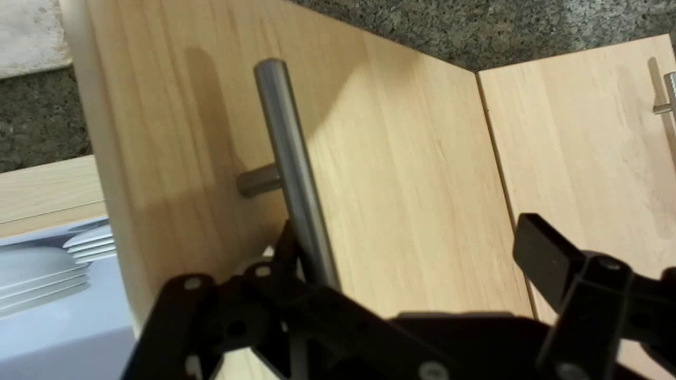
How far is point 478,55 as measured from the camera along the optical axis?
769 mm

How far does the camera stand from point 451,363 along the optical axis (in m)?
0.071

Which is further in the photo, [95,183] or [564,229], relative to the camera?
[564,229]

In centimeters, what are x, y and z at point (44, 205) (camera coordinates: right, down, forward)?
(-30.1, 1.5, 39.4)

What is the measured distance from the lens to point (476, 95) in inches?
16.69

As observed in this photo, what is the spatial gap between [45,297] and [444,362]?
596 mm

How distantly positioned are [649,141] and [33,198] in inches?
27.02

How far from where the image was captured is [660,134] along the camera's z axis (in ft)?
1.519

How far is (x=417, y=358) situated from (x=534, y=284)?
0.096 metres

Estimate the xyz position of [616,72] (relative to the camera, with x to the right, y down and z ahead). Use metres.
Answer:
(0.326, -0.140, 0.459)

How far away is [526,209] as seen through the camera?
438 mm

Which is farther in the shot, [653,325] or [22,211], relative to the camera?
[22,211]

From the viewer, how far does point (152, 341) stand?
0.279 feet

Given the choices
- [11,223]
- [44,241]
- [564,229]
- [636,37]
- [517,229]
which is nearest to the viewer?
[517,229]

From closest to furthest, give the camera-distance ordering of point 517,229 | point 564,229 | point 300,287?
1. point 300,287
2. point 517,229
3. point 564,229

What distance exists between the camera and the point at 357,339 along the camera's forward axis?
0.080 meters

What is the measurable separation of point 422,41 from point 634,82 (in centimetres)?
38.5

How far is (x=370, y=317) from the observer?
8.7 centimetres

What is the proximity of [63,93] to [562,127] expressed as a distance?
28.94 inches

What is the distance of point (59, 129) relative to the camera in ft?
2.116

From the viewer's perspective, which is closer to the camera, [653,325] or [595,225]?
[653,325]

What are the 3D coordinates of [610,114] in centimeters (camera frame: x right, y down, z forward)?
(31.7, -9.0, 45.6)

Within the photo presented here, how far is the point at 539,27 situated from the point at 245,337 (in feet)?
2.891
